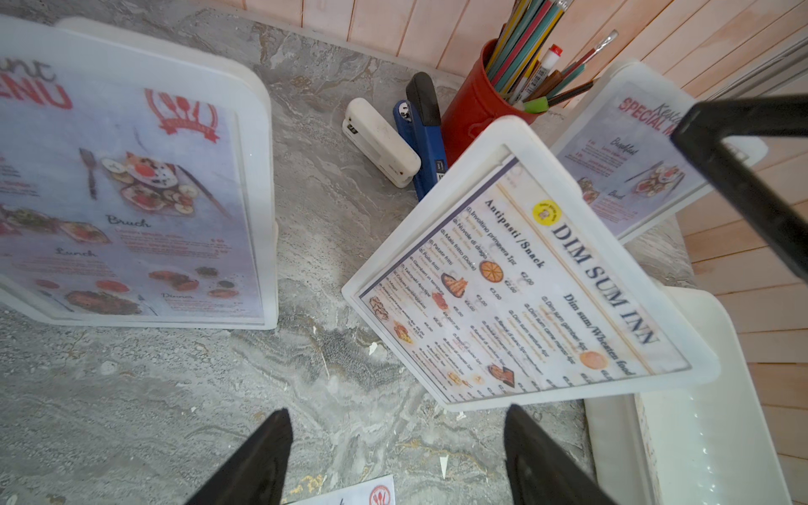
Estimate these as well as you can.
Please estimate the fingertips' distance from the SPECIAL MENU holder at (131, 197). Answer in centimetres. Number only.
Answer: 14.6
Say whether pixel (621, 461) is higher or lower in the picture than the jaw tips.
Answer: lower
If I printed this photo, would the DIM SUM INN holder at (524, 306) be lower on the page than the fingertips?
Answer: no
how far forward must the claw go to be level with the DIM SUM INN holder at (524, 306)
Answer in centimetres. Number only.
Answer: 8.4
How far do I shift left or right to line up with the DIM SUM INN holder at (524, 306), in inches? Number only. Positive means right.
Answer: 3.2
